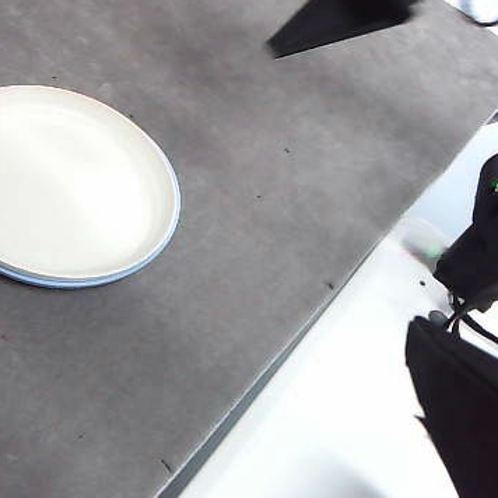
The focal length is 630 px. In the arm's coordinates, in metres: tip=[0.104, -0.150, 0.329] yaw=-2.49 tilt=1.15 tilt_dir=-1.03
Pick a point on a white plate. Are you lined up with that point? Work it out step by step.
White plate: at (46, 183)
Where the gripper would land if lowered vertically: below the picture
Offset right in the picture ≈ -0.043 m
Offset up in the picture ≈ 0.310 m
Picture right, in the arm's axes = (cos(yaw), sin(yaw)) = (cos(-2.49), sin(-2.49)) = (-0.795, -0.606)
Picture up, in the arm's axes = (-sin(yaw), cos(yaw)) = (0.606, -0.795)
Move = offset right × picture right + offset up × picture up = -0.043 × (-0.795, -0.606) + 0.310 × (0.606, -0.795) = (0.222, -0.220) m
Target = tip + move = (0.104, -0.150) + (0.222, -0.220) = (0.326, -0.370) m
Length of the move = √(0.222² + (-0.220)²) = 0.313 m
Lined up (within 0.02 m)? 0.313 ≥ 0.02, so no
